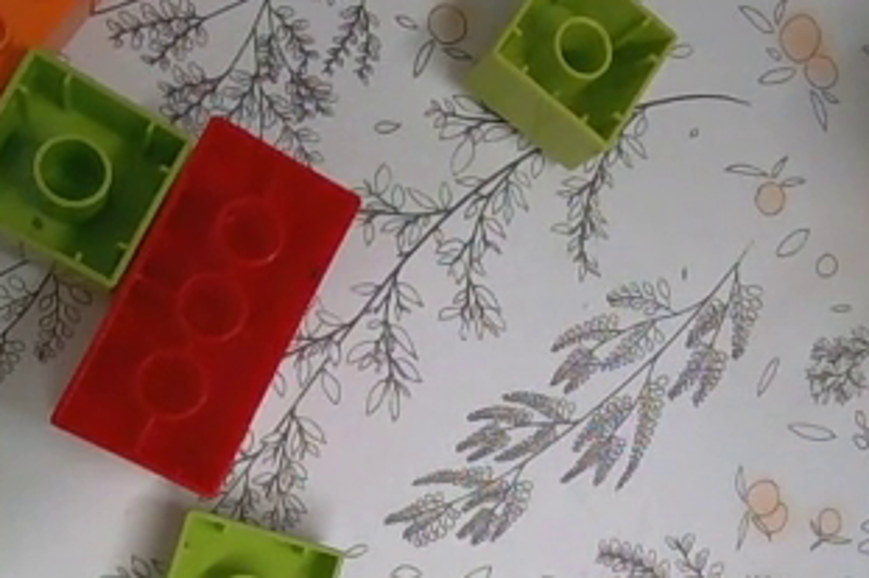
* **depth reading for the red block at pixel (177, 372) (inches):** 8
